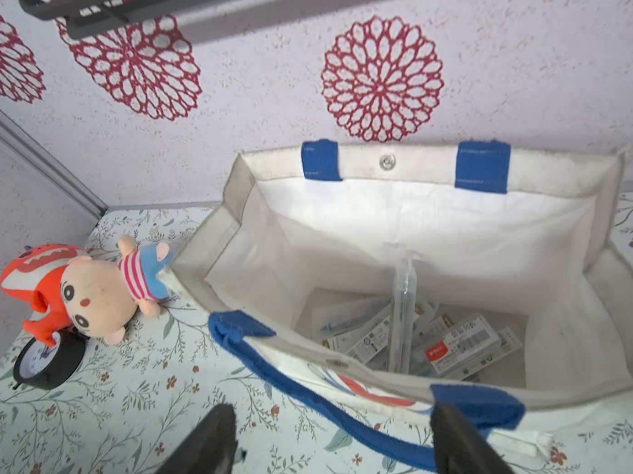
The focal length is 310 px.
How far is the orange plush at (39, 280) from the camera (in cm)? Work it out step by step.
True span: about 16.4 cm
Edges: (29, 333), (47, 244)
Span in pixels = sqrt((47 - 29)^2 + (333 - 244)^2) = 91 px
Distance = focal length * true span / span in pixels = 310 * 16.4 / 91 = 55.9 cm
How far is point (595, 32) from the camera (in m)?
0.34
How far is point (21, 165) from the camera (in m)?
0.65
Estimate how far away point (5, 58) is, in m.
0.51
